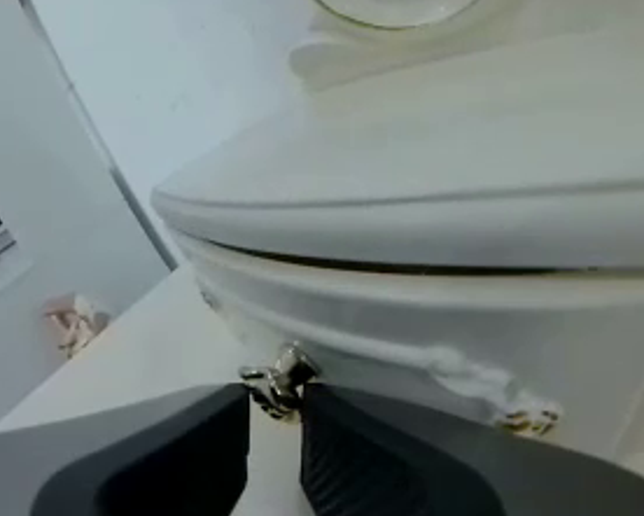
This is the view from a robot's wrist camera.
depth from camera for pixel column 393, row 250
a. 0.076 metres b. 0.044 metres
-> a. 0.076 metres
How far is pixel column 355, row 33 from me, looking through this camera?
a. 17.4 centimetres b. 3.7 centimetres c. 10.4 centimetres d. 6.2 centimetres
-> a. 17.4 centimetres
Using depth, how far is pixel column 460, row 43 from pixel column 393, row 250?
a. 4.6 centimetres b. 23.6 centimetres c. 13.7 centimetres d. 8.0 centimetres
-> c. 13.7 centimetres
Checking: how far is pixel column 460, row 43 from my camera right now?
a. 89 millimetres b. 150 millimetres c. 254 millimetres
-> b. 150 millimetres
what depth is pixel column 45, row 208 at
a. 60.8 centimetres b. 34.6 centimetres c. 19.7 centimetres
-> a. 60.8 centimetres
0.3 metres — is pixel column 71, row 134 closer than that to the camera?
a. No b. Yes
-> a. No
